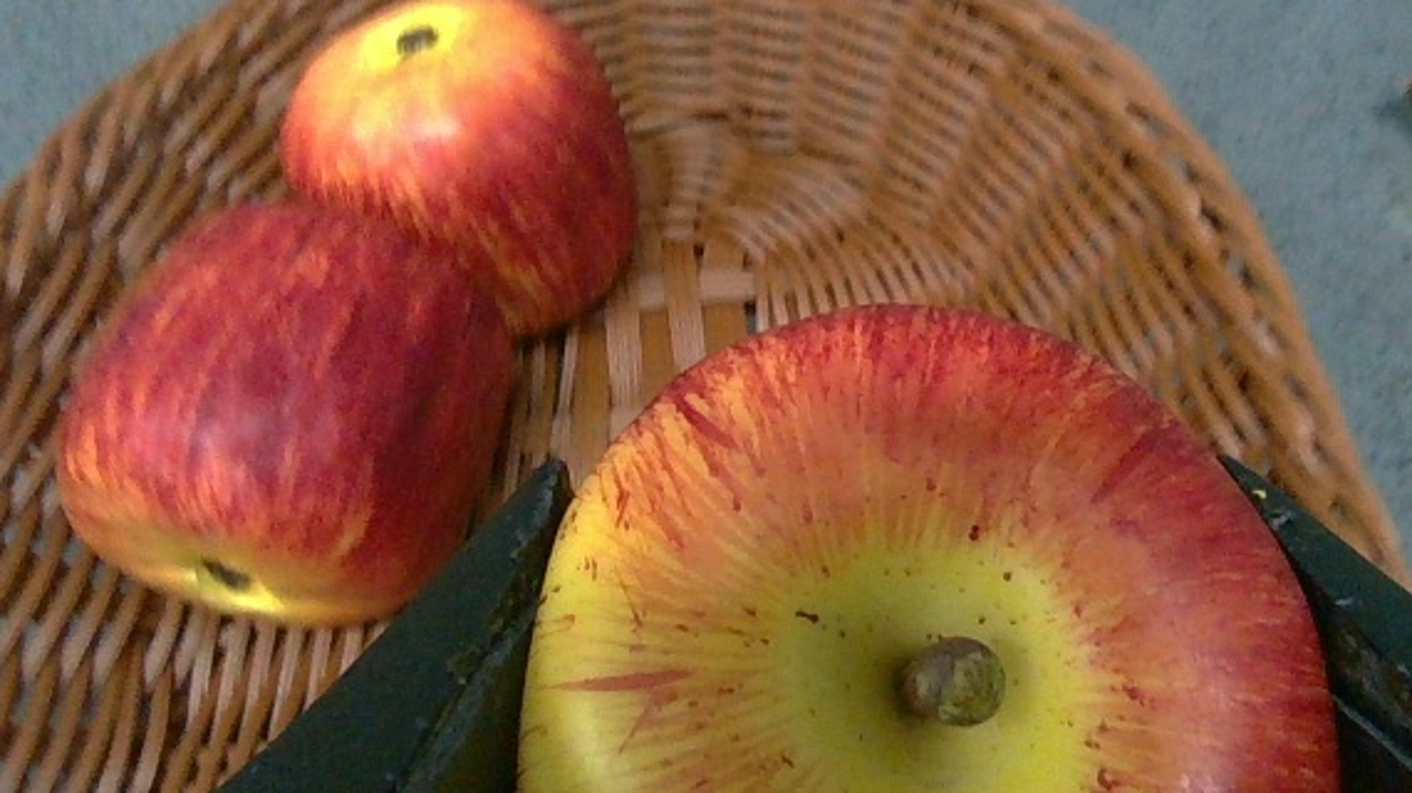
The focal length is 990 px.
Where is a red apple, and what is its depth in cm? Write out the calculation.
Pixel: (454, 117)
Opposite edges: (329, 39), (633, 239)
Span in the image = √((633 - 329)² + (239 - 39)²) = 364 px
Actual span ≈ 7.2 cm
Depth = focal length · actual span / span in the image = 990 · 7.2 / 364 = 19.6 cm
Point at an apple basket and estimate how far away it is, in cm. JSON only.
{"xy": [868, 117], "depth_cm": 25.6}
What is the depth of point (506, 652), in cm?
7.3
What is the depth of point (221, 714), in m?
0.175
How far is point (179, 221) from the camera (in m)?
0.201
